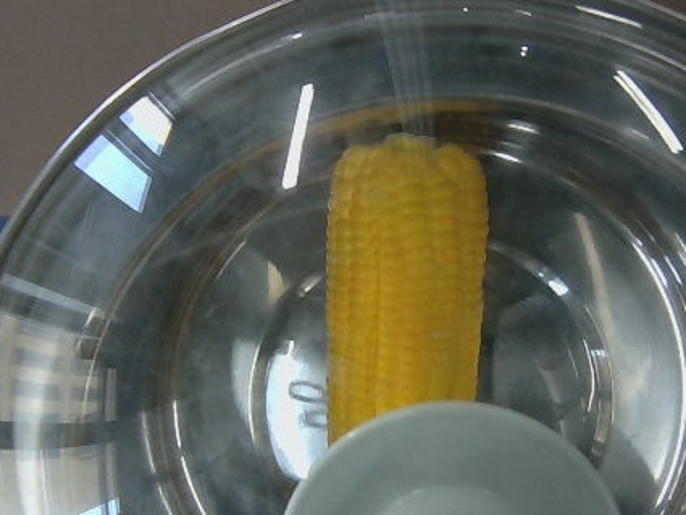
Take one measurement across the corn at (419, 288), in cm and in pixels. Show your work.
True span ≈ 4.9 cm
Edge pixels: (327, 287), (483, 290)
Span in pixels = sqrt((483 - 327)^2 + (290 - 287)^2) = 156 px
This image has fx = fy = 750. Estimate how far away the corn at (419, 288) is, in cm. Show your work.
Depth = focal length * true span / span in pixels = 750 * 4.9 / 156 = 23.6 cm
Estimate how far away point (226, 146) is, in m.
0.20
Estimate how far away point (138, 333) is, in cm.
22.8
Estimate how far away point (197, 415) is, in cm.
26.6
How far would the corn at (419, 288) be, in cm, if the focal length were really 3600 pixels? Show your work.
Depth = focal length * true span / span in pixels = 3600 * 4.9 / 156 = 113.1 cm
